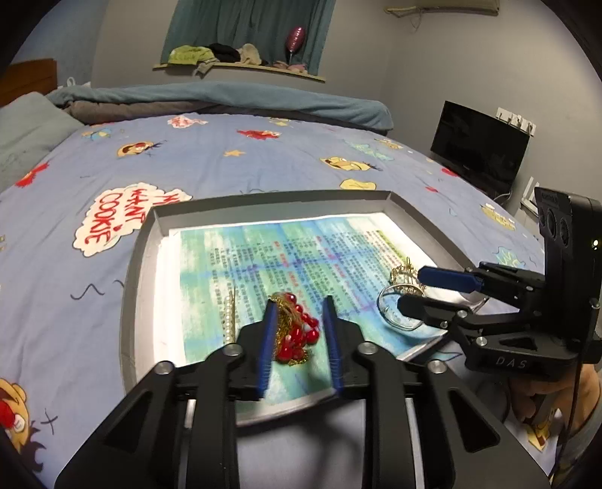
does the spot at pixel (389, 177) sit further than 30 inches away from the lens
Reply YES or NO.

NO

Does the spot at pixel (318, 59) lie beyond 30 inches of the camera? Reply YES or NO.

YES

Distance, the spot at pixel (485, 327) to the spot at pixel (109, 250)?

11.9 inches

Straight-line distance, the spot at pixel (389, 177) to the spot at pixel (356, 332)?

18.4 inches

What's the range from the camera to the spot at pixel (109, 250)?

6.5 inches

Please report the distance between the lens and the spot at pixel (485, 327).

3.8 inches

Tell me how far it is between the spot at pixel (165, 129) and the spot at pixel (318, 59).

76.2 inches

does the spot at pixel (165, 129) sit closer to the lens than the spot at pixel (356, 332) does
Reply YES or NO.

NO

